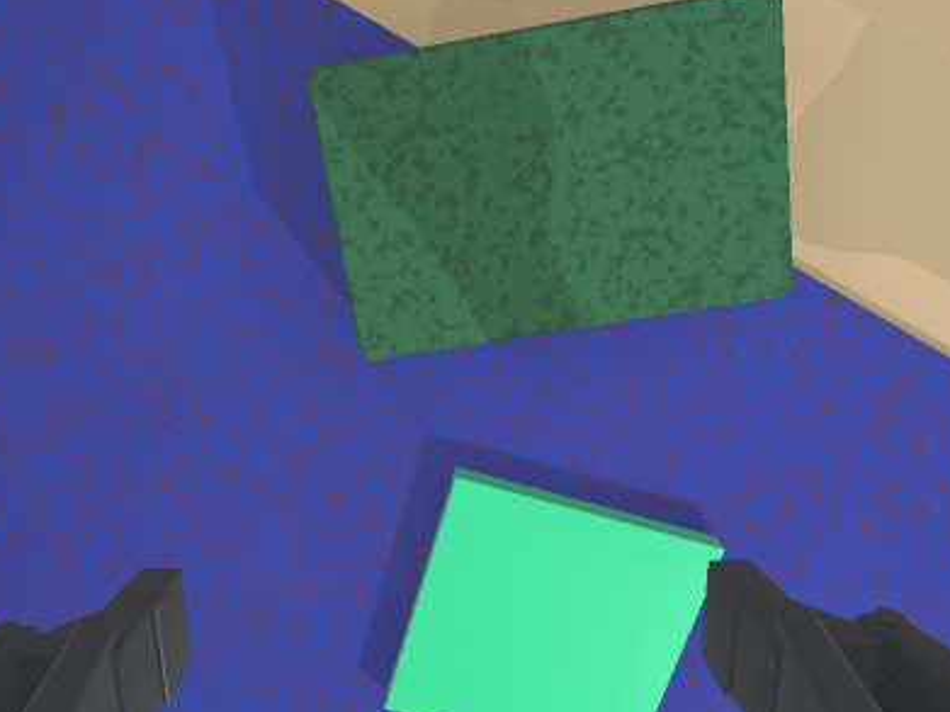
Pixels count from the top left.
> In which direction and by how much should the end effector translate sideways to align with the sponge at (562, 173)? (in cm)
It's 2.6 cm right.
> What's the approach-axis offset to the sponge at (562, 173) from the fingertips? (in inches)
1.2 in more.
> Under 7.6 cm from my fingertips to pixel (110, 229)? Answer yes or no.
No
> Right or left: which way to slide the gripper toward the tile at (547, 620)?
right
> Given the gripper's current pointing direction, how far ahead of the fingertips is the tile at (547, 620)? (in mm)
It's 50 mm.
